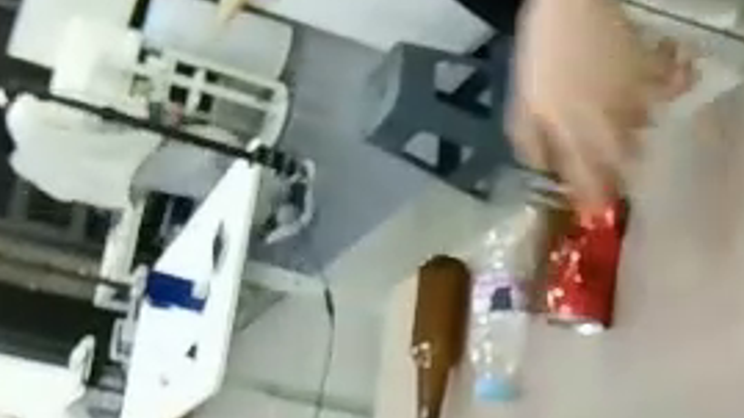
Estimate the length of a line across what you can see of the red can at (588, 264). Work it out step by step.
Physical size ≈ 5.9 cm
Edges: (550, 259), (618, 269)
Size in pixels = sqrt((618 - 550)^2 + (269 - 259)^2) = 69 px
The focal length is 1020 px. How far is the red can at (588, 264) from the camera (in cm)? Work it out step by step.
Distance from the camera = focal length * physical size / size in pixels = 1020 * 5.9 / 69 = 87.2 cm
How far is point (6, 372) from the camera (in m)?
5.669
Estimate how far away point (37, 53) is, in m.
5.743
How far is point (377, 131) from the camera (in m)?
2.780
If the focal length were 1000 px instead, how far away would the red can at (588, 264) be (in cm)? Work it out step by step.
Distance from the camera = focal length * physical size / size in pixels = 1000 * 5.9 / 69 = 85.5 cm
